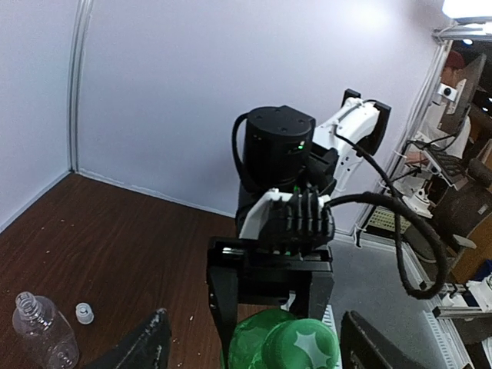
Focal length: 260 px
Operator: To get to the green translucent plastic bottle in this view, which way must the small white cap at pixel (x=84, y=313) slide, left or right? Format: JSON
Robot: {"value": "right"}
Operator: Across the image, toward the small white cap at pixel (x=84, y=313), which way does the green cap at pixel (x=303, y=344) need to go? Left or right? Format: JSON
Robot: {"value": "left"}
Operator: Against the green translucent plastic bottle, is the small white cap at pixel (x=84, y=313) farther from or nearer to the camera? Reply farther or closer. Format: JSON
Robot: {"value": "farther"}
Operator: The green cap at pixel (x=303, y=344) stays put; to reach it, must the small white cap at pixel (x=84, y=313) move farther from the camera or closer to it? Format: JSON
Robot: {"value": "closer"}
